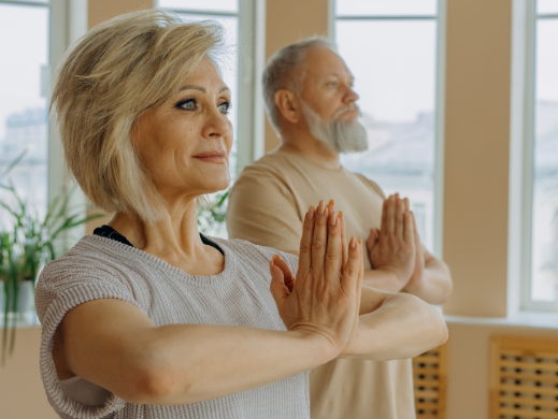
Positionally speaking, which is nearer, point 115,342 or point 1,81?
point 115,342

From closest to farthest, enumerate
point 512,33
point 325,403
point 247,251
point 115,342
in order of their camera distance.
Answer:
point 115,342 → point 247,251 → point 325,403 → point 512,33

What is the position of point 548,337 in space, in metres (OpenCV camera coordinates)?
(1.43, 0.68, 3.29)

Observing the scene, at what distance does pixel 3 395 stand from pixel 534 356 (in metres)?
2.79

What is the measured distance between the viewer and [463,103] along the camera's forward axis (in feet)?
11.4

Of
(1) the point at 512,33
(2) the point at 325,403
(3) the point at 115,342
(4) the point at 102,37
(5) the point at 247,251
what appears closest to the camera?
(3) the point at 115,342

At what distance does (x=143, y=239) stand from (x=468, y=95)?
9.10 feet

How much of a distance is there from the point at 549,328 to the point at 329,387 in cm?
198

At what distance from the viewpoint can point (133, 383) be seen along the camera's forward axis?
2.41 feet

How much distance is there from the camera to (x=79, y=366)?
85 cm

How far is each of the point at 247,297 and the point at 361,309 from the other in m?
0.24

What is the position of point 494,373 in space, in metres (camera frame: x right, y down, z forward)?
(1.15, 0.88, 3.31)

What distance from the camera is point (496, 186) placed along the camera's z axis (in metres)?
3.45

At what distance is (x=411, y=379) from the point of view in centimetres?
202

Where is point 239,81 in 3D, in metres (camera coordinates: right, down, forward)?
(-0.25, -0.82, 3.88)

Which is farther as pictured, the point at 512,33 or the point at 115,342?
the point at 512,33

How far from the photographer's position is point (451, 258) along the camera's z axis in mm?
3505

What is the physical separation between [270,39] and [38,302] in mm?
2889

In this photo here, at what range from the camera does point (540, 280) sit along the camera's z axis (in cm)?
381

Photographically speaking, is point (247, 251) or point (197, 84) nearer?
point (197, 84)

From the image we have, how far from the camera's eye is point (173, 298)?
3.43 ft

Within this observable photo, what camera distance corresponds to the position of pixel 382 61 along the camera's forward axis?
3894 millimetres

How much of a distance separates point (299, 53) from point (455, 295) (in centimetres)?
196
